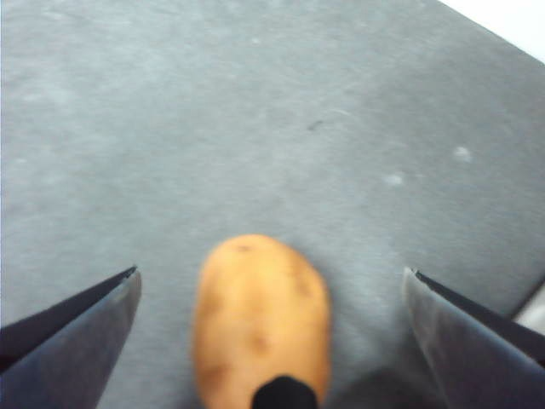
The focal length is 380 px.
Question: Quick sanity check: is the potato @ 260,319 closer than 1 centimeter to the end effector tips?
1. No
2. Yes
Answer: 1

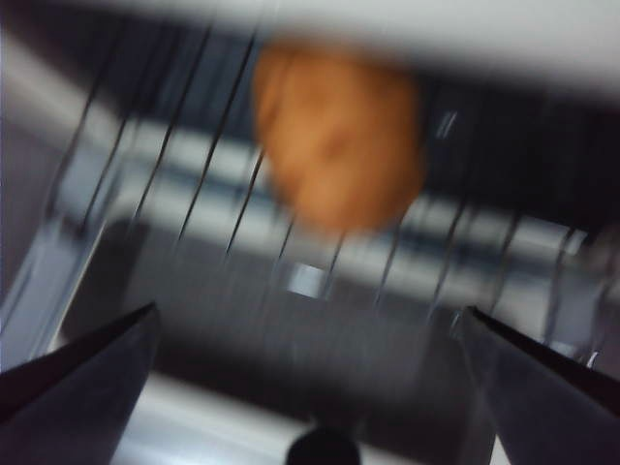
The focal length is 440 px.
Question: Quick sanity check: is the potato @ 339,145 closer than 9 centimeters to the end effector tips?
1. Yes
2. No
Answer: 1

